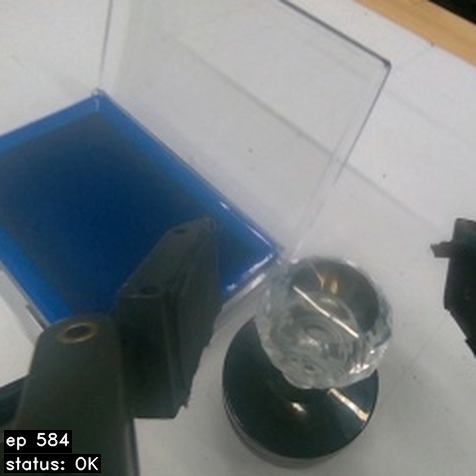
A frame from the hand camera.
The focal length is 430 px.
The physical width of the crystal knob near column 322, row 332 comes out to 32 mm.
